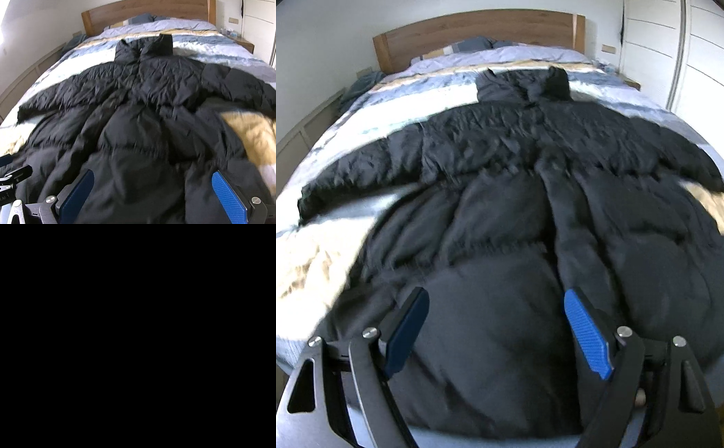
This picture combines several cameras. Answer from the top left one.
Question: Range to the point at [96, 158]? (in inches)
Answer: Roughly 8.5 inches

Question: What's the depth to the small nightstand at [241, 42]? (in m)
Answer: Roughly 1.302 meters

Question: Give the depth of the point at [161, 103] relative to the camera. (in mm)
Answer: Roughly 331 millimeters

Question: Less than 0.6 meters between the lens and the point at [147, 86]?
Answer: Yep

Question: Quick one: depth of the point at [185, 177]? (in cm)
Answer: Roughly 19.5 centimeters

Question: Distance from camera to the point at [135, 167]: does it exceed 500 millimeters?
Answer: Nope

